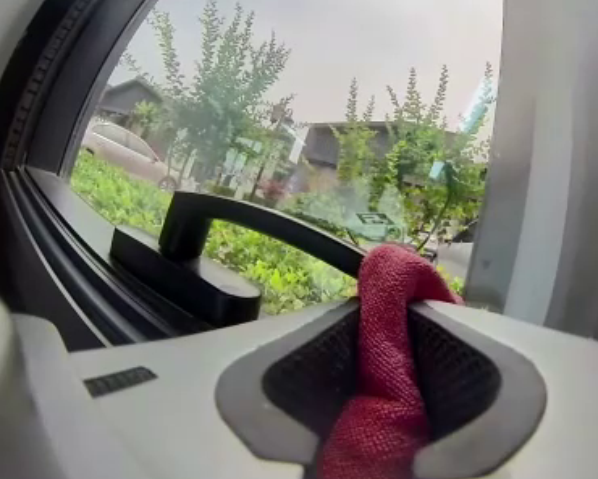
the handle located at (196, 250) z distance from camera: 15.4 cm
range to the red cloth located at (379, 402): 9.0 cm
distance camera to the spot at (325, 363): 8.6 cm
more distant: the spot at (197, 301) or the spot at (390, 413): The spot at (197, 301)
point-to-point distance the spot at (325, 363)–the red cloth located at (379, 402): 3.1 cm
